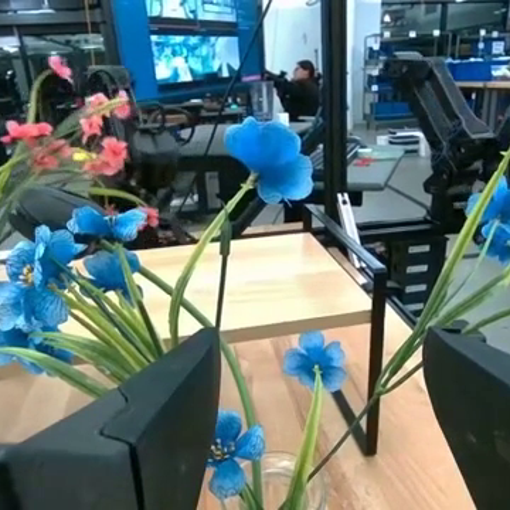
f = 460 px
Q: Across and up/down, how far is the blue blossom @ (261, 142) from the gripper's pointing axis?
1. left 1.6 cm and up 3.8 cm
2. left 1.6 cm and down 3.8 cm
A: 1. left 1.6 cm and up 3.8 cm
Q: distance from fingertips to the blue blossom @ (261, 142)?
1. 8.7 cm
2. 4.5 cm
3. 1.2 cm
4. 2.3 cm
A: 1. 8.7 cm
